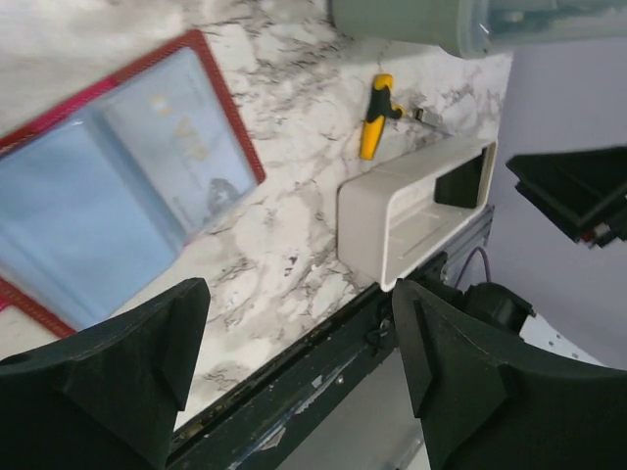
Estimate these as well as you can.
Say which is more distant from the camera: the spot at pixel x=11, y=298 or the spot at pixel x=472, y=384. Answer: spot at pixel x=11, y=298
Farther one, the spot at pixel x=417, y=54 or the spot at pixel x=271, y=121? Answer: spot at pixel x=417, y=54
Check which of the spot at pixel x=126, y=249 and the spot at pixel x=308, y=93 is farther from the camera. Answer: spot at pixel x=308, y=93
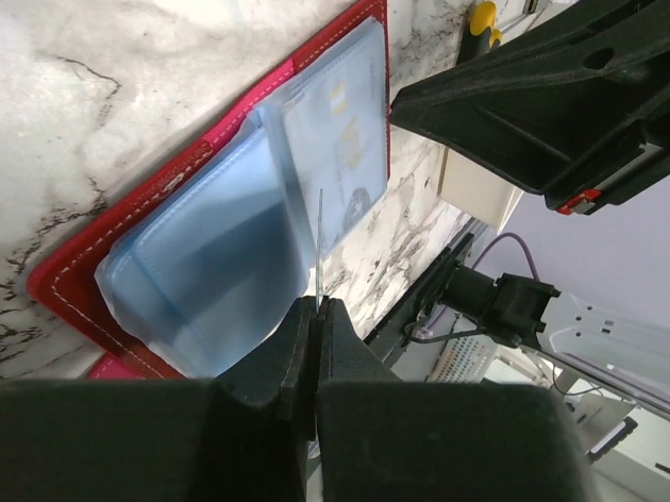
Say which is more distant from the camera: the spot at pixel x=349, y=45 or the spot at pixel x=136, y=274. Answer: spot at pixel x=349, y=45
Farther one, the spot at pixel x=612, y=151 or the spot at pixel x=187, y=244? Answer: spot at pixel x=612, y=151
Check which of the spot at pixel x=569, y=297 and the spot at pixel x=462, y=60 is farther from the camera. Answer: spot at pixel x=569, y=297
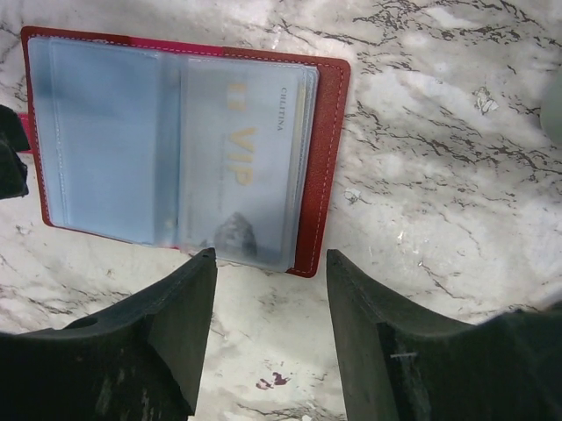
Farther one, the spot at pixel x=109, y=142 or the spot at pixel x=526, y=56? Answer: spot at pixel x=109, y=142
Check which of the spot at pixel x=145, y=303 and the spot at pixel x=39, y=60 is farther from the camera. Answer: spot at pixel x=39, y=60
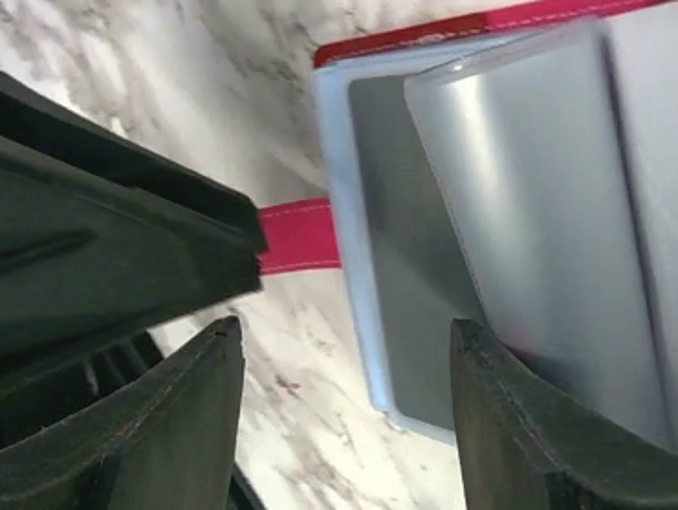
Farther one, the spot at pixel x=572, y=235 or the spot at pixel x=140, y=39? Answer: spot at pixel x=140, y=39
Check which of the spot at pixel x=451, y=2 and the spot at pixel x=567, y=79 is farther from the camera. Answer: spot at pixel x=451, y=2
